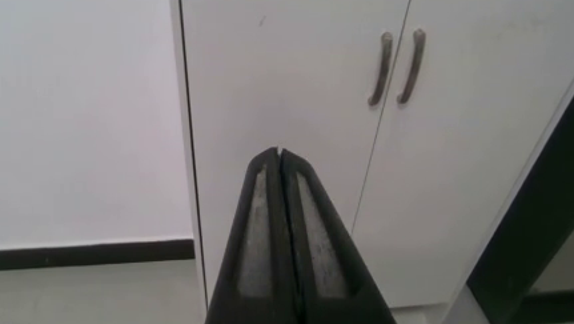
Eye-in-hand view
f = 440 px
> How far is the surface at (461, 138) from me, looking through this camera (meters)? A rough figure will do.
~0.59 m
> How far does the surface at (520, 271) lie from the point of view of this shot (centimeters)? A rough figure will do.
~87 cm
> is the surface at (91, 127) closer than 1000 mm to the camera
Yes
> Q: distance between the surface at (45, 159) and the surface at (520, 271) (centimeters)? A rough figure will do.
~93 cm
